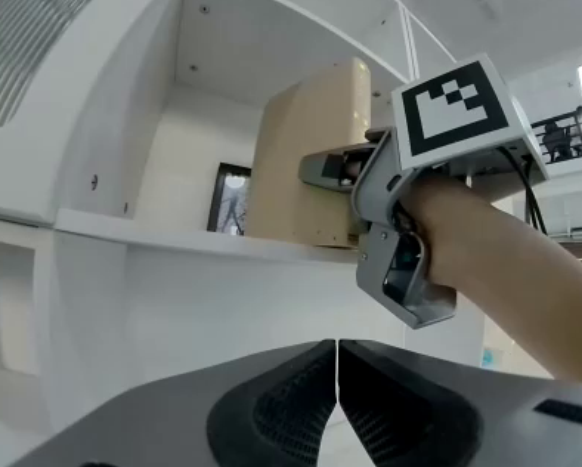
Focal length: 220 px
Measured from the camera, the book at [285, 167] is 0.260 metres away.
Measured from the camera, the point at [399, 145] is 0.108 metres away.
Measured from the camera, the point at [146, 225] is 0.155 metres away.
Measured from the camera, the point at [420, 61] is 0.496 metres away.
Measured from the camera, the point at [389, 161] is 0.115 metres away.
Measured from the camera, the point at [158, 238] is 0.157 metres away.
